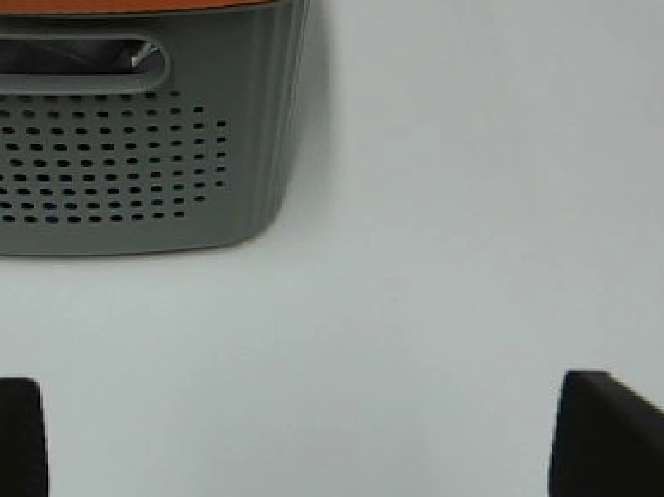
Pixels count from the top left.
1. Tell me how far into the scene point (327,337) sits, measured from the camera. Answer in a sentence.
The depth is 0.436m.
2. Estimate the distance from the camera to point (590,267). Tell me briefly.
Somewhere near 0.485m.
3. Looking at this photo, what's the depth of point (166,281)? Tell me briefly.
Around 0.448m.
